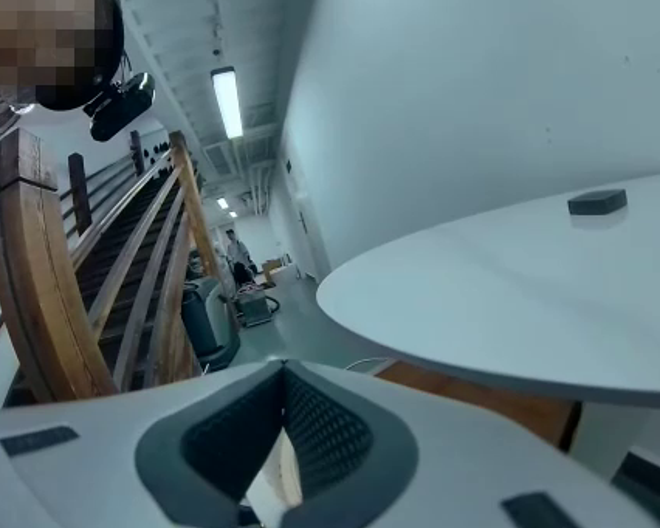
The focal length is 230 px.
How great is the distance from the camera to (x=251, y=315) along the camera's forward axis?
8.134 feet

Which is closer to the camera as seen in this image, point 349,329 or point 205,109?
point 349,329

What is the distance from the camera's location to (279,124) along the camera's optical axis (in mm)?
2644

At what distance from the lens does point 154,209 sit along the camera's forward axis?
1.058m

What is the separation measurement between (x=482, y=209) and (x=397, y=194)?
48.3cm

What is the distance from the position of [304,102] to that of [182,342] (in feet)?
6.779

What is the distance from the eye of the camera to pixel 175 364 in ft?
3.440

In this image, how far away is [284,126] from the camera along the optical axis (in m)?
2.475

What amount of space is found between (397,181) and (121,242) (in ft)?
8.360

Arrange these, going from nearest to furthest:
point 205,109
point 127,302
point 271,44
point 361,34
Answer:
1. point 361,34
2. point 127,302
3. point 271,44
4. point 205,109

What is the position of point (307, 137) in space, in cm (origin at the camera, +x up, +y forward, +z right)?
(116.2, 195.1, -17.6)

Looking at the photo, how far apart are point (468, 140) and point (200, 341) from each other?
1.896 m

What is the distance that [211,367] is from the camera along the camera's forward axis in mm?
1565

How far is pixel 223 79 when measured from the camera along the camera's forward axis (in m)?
1.420

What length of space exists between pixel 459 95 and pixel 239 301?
2458mm

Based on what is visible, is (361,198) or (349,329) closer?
(349,329)

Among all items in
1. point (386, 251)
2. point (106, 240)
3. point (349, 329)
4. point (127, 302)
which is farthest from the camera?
point (106, 240)

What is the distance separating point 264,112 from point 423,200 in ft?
8.742

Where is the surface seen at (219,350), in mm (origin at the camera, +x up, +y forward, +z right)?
(-676, 1591, -813)

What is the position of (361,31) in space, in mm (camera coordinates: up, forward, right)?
(1041, 785, 197)

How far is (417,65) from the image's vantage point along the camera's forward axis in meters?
0.660

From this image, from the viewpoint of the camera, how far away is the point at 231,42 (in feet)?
4.388

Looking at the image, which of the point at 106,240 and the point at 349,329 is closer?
the point at 349,329
